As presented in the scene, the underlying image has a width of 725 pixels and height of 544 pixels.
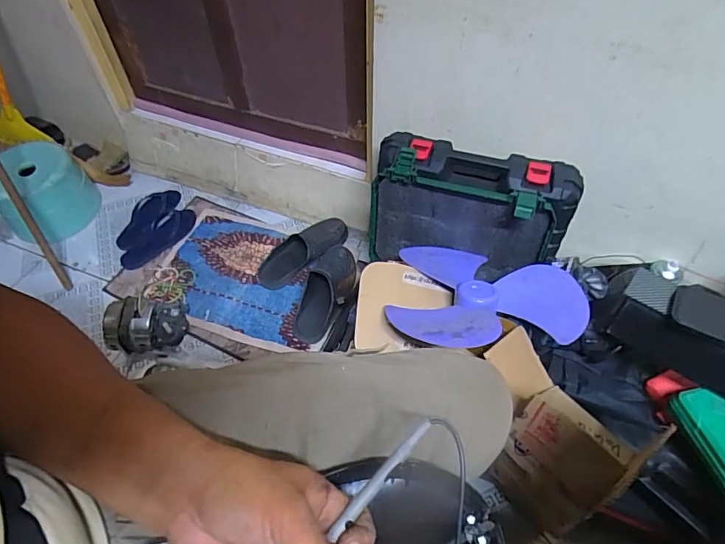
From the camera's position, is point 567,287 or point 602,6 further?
point 567,287

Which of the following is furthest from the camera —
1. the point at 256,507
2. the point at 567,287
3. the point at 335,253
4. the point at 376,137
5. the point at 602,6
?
the point at 335,253

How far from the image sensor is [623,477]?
2.114ft

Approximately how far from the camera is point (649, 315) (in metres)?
0.72

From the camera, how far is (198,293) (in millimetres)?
1197

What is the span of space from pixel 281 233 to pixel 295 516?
42.50 inches

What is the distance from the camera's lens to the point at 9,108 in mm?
1251

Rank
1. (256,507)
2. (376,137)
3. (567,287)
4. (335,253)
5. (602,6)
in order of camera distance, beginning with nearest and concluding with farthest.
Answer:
(256,507)
(602,6)
(567,287)
(376,137)
(335,253)

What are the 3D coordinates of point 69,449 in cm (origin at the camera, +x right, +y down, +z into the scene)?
(-19.7, 11.8, 31.6)

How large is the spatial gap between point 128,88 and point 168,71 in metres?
0.17

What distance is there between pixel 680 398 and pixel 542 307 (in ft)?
0.80

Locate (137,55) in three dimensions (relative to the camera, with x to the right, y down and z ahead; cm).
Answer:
(-61.3, -58.9, 123.7)

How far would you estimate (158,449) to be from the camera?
30.2cm

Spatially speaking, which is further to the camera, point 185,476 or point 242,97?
point 242,97

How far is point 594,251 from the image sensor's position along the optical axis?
3.459 feet

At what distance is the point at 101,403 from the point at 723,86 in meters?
0.94

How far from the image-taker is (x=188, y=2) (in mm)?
1035

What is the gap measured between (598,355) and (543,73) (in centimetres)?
52.9

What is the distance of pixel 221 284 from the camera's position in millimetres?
1207

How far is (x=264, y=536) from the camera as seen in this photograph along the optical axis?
0.904 feet

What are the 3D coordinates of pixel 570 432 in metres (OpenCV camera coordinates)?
(0.304, 0.233, 0.686)

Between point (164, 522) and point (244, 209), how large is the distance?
3.840ft

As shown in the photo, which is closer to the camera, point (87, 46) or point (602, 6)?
point (602, 6)
